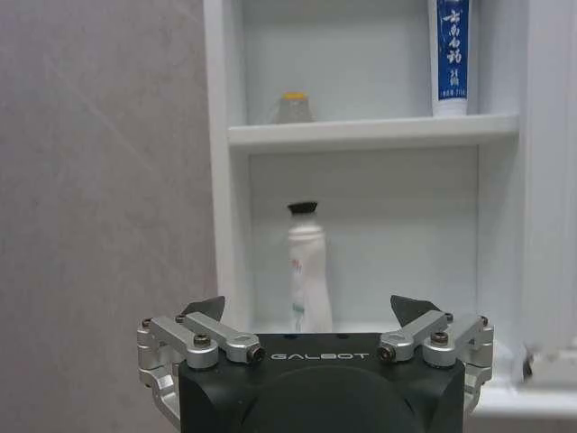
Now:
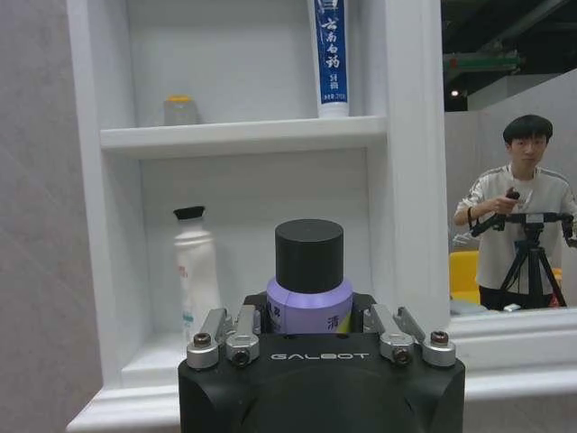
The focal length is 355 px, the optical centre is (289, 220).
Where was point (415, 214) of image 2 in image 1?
[548, 217]
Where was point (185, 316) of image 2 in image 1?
[295, 307]
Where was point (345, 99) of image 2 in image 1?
[465, 95]
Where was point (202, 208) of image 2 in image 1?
[315, 204]
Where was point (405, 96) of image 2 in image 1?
[545, 93]
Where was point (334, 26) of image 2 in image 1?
[458, 18]
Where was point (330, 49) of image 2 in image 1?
[452, 43]
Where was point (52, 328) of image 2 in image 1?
[164, 309]
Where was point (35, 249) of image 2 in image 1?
[151, 236]
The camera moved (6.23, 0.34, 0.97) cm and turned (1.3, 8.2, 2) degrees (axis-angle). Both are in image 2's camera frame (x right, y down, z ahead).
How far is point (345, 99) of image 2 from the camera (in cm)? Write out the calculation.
Same point in image 1: (465, 95)
Lens distortion: small
Without the rotation = (465, 95) rotated by (-1.3, -8.2, -2) degrees = (401, 106)
Shift in x = 401 - 345 = 56 px
Pixels from centre = 401 - 289 = 112 px
Depth = (focal length * move right - pixels from centre * move ahead) / shift = (355 * 6.23 - 112 * 0.97) / 56 = (2211.65 - 108.64) / 56 = 2103.01 / 56 = 37.6 cm
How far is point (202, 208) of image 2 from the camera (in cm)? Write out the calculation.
Same point in image 1: (315, 204)
Lens distortion: small
Without the rotation = (315, 204) rotated by (-1.3, -8.2, -2) degrees = (264, 212)
Shift in x = 264 - 202 = 62 px
Pixels from centre = 264 - 289 = -25 px
Depth = (focal length * move right - pixels from centre * move ahead) / shift = (355 * 6.23 - (-25) * 0.97) / 62 = (2211.65 - (-24.25)) / 62 = 2235.9 / 62 = 36.1 cm
